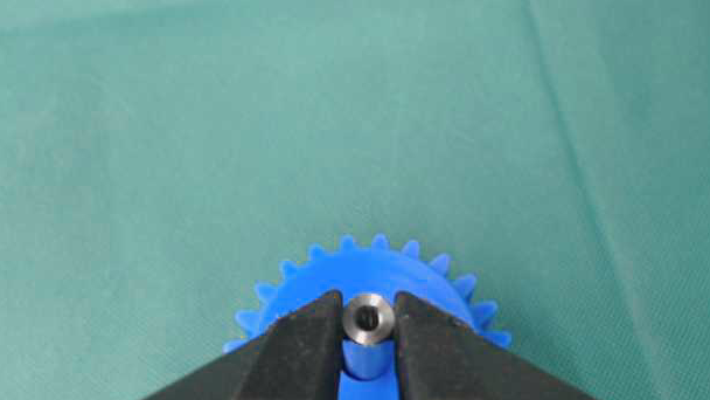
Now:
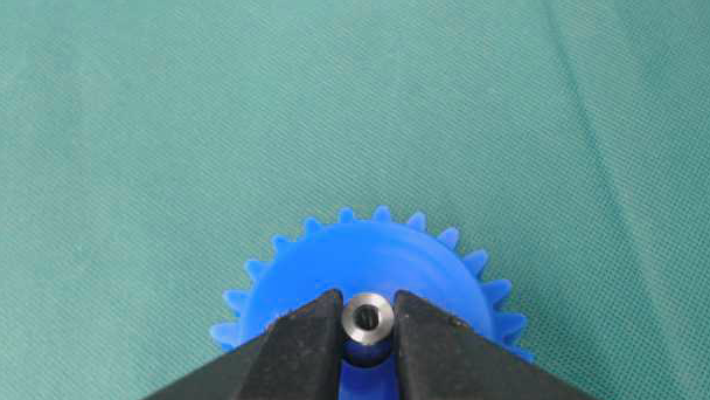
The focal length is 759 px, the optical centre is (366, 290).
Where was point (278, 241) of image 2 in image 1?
[286, 266]
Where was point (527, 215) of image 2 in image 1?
[518, 244]
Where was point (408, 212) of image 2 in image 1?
[403, 240]
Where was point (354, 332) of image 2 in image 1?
moved
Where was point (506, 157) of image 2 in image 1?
[499, 190]
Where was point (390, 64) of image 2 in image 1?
[393, 105]
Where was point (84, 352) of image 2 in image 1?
[110, 369]
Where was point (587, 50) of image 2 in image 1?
[575, 92]
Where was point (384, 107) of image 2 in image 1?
[387, 144]
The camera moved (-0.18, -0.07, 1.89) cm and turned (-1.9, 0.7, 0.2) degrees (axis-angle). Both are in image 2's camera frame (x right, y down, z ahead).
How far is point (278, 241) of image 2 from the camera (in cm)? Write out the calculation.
Same point in image 1: (286, 266)
Lens distortion: small
Corrected for the turn = (286, 266) rotated by (1.9, -0.7, -0.2) degrees = (276, 241)
Parallax in x = 276 - 278 = -2 px, too small to triangulate
Estimated depth: about 19.1 cm
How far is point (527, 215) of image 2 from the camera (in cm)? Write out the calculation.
Same point in image 1: (518, 244)
Lens distortion: small
Corrected for the turn = (518, 244) rotated by (1.9, -0.7, -0.2) degrees = (509, 218)
Parallax in x = 509 - 527 = -18 px
Pixels from centre = 509 - 366 = 143 px
Depth = (focal length * move right - pixels from centre * move ahead) / parallax = (759 * (-0.18) - 143 * 1.89) / (-18) = (-136.62 - 270.27) / (-18) = -406.89 / (-18) = 22.6 cm
